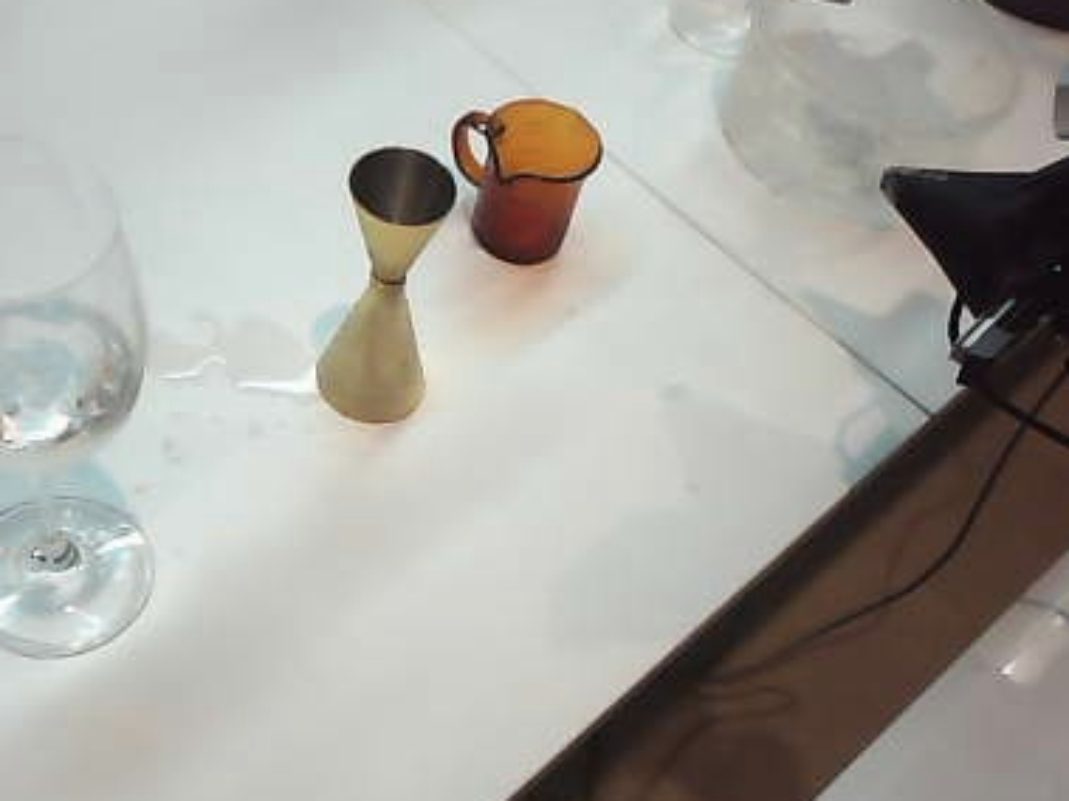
Please work out how wide the amber cup is. No need to be exact.
Approx. 6 cm.
The amber cup — depth? No need to be exact.
Approx. 64 cm.
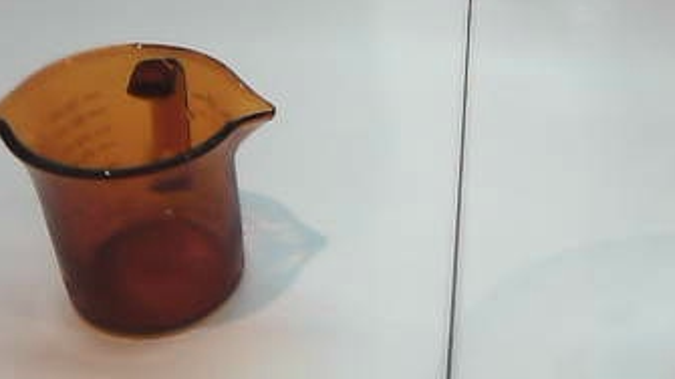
Please work out how wide the small amber measuring cup is. No need to be exact.
Approx. 6 cm.
The small amber measuring cup — depth? No need to be exact.
Approx. 26 cm.
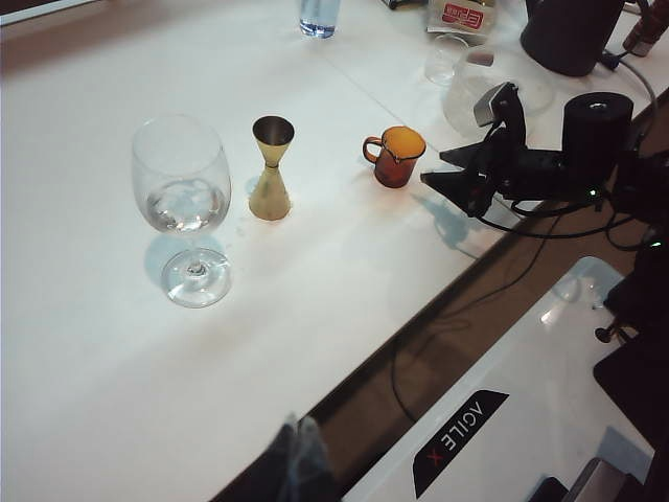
The amber cup — depth? No need to be exact.
Approx. 63 cm.
